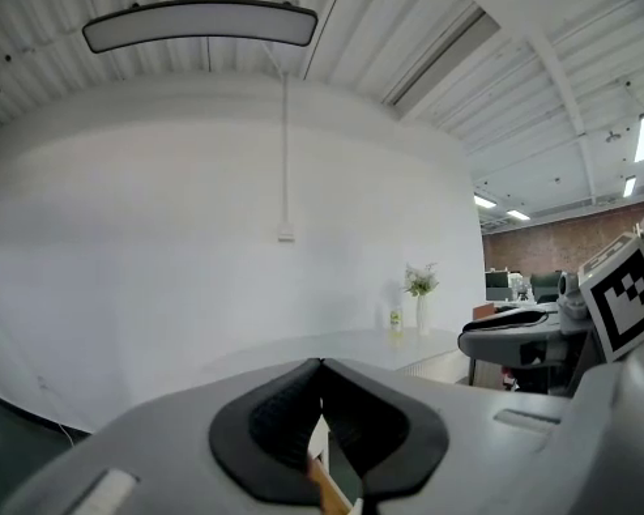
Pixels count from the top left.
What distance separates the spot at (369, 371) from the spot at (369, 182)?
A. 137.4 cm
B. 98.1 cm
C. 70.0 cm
A
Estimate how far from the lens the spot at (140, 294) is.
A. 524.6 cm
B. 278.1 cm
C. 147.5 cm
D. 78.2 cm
D
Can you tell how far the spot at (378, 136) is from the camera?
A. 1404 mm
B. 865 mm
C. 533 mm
A
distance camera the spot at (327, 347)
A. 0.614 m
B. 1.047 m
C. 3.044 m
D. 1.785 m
B
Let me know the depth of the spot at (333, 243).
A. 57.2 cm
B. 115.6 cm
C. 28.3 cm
B
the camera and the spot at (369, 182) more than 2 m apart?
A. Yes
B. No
B
